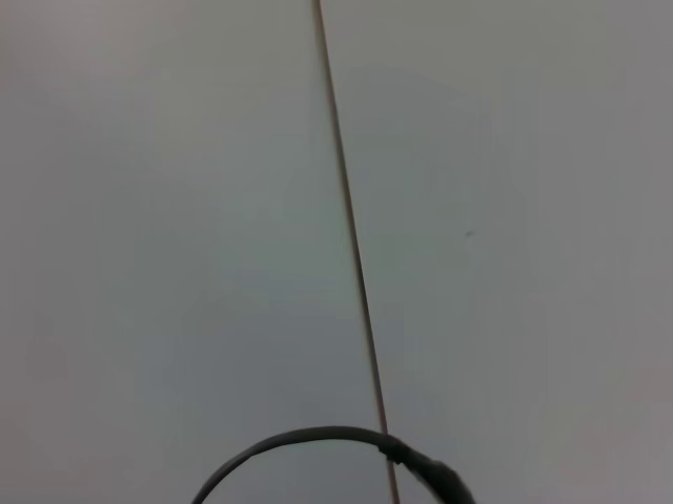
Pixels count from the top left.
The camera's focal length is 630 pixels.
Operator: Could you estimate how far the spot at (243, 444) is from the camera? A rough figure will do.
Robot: approximately 49 centimetres
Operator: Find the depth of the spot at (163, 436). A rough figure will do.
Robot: approximately 52 centimetres
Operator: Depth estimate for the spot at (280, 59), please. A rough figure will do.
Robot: approximately 47 centimetres
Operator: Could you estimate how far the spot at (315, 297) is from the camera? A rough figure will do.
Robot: approximately 47 centimetres
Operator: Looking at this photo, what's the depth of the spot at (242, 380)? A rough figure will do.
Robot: approximately 49 centimetres
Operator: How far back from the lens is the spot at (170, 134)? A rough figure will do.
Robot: approximately 50 centimetres
